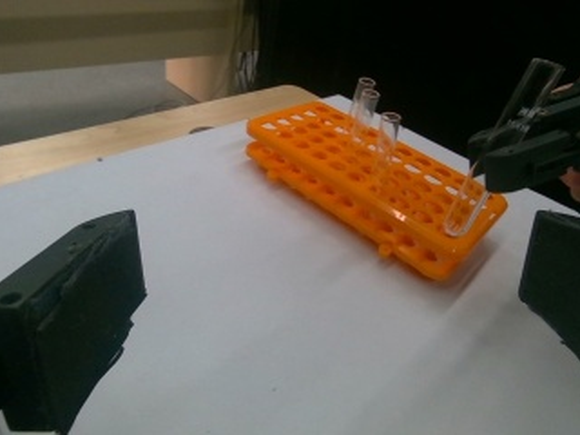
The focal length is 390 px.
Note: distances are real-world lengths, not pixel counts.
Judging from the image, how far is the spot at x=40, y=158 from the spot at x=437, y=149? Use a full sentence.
The spot at x=437, y=149 lies at a distance from the spot at x=40, y=158 of about 0.479 metres.

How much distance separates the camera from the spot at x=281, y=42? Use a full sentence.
The range from the camera to the spot at x=281, y=42 is 1.426 metres.

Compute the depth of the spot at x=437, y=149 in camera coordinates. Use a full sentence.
The spot at x=437, y=149 has a depth from the camera of 0.534 metres.

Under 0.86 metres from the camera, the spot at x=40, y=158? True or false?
True

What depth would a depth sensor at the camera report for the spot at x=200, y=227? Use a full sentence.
The depth of the spot at x=200, y=227 is 0.339 metres.

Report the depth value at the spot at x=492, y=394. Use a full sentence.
In this image, the depth of the spot at x=492, y=394 is roughly 0.261 metres.

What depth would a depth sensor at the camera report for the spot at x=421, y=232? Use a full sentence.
From where the picture was taken, the spot at x=421, y=232 is about 0.311 metres away.

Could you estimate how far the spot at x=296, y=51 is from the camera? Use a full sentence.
Along the camera's viewing axis, the spot at x=296, y=51 is 1.447 metres out.

